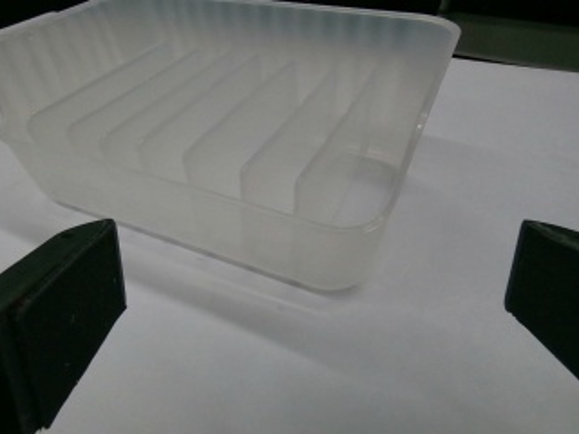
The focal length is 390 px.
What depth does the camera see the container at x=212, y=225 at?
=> Roughly 18.6 cm.
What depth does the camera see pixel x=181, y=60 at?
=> Roughly 25.8 cm.
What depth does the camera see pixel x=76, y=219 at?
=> Roughly 23.3 cm.
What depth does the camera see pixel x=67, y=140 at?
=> Roughly 21.5 cm.
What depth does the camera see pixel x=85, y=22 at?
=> Roughly 25.6 cm.
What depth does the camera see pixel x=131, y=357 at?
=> Roughly 16.9 cm.
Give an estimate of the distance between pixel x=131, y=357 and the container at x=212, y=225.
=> Roughly 6.8 cm.
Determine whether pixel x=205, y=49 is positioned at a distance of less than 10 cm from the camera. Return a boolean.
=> False
